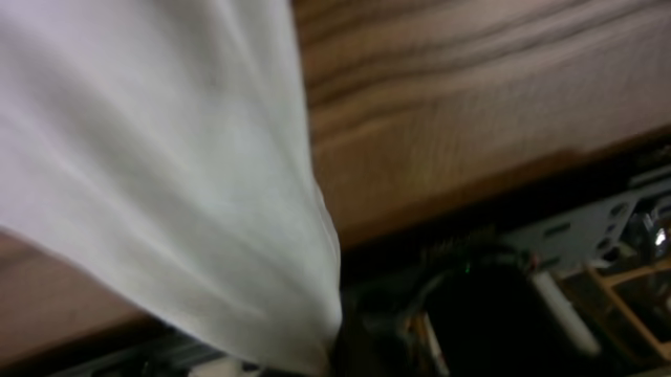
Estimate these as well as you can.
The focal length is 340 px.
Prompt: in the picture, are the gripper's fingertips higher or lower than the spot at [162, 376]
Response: higher

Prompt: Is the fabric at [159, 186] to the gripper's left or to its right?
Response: left

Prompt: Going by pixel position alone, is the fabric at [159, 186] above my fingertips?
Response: yes

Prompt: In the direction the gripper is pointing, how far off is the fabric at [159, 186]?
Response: 6.9 cm

